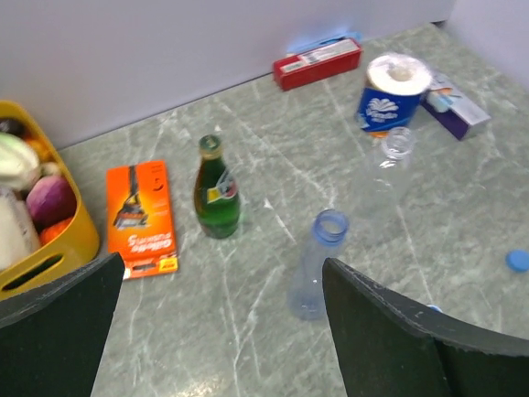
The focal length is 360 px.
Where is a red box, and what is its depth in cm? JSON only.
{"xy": [312, 66], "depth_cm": 71.6}
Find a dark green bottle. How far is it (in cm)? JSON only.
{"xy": [216, 200], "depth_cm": 47.7}
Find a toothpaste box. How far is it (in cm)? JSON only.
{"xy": [462, 118], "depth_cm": 63.4}
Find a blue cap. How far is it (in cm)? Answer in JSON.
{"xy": [517, 258], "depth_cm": 52.6}
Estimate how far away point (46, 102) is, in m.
0.61
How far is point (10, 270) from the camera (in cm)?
42.4
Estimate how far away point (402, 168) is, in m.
0.42
